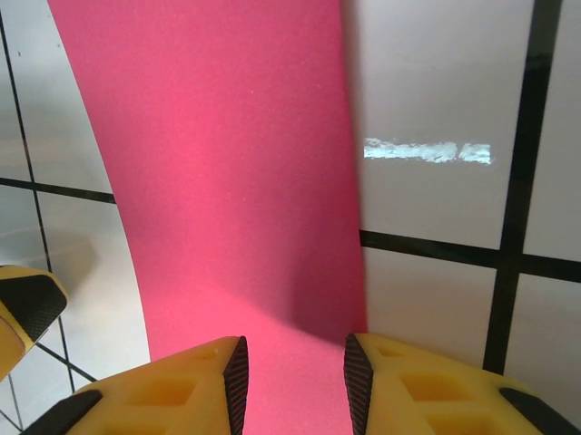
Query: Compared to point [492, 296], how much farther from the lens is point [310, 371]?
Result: Just about 3.0 centimetres.
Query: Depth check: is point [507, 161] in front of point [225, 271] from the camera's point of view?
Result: Yes
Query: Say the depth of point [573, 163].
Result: About 6.1 centimetres from the camera.
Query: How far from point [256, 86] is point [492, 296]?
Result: It comes to 7.3 centimetres.
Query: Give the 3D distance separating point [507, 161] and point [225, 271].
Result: About 8.1 centimetres.
